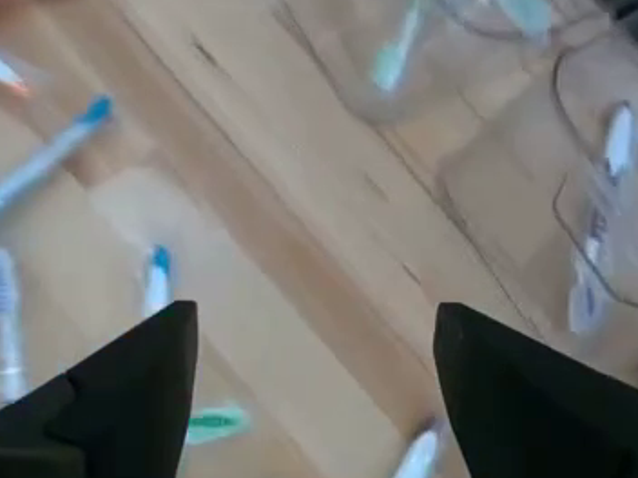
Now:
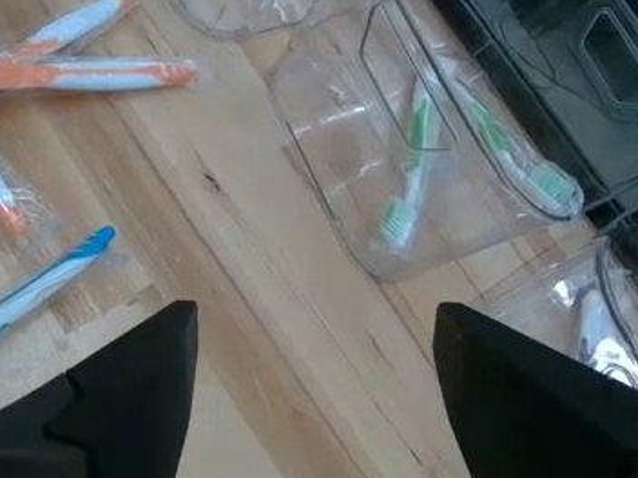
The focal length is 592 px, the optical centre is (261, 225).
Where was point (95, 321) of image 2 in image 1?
[108, 181]
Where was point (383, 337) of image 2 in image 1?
[378, 172]
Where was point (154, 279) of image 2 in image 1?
[154, 140]
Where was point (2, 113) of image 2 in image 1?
[8, 16]
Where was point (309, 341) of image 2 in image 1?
[302, 180]
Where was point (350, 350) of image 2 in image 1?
[344, 185]
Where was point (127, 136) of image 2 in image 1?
[119, 20]
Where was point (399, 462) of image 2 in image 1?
[394, 277]
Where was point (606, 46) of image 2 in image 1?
out of view
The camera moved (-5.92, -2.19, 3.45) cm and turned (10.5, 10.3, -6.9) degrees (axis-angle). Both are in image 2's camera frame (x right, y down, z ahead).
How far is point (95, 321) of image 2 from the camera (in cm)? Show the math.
Match in image 1: (108, 181)
Lens distortion: small
Without the rotation = (108, 181) rotated by (-10.5, -10.3, 6.9) degrees = (-12, 264)
Shift in x = -12 − 95 = -107 px
Pixels from centre = -12 − 261 = -273 px
Depth = (focal length × move right − pixels from centre × move ahead) ÷ shift = (592 × (-5.92) − (-273) × 3.45) ÷ (-107) = (-3504.64 − (-941.85)) ÷ (-107) = -2562.79 ÷ (-107) = 24.0 cm
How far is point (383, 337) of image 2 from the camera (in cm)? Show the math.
Match in image 1: (378, 172)
Lens distortion: small
Without the rotation = (378, 172) rotated by (-10.5, -10.3, 6.9) degrees = (269, 289)
Shift in x = 269 − 383 = -114 px
Pixels from centre = 269 − 261 = 8 px
Depth = (focal length × move right − pixels from centre × move ahead) ÷ shift = (592 × (-5.92) − 8 × 3.45) ÷ (-114) = (-3504.64 − 27.6) ÷ (-114) = -3532.24 ÷ (-114) = 31.0 cm
